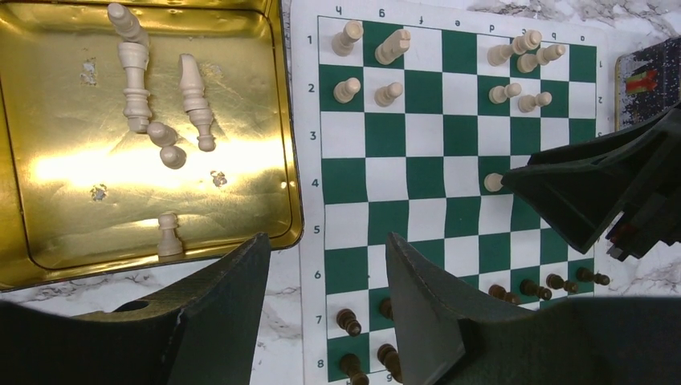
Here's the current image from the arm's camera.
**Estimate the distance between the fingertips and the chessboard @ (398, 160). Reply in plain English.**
The gap from the gripper tips to the chessboard is around 6.5 inches.

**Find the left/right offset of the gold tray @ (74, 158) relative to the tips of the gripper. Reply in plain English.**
Taken left-right from the claw, the gold tray is located 6.6 inches to the left.

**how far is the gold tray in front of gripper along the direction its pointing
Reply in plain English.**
The fingertips would come level with the gold tray after a forward move of 3.3 inches.

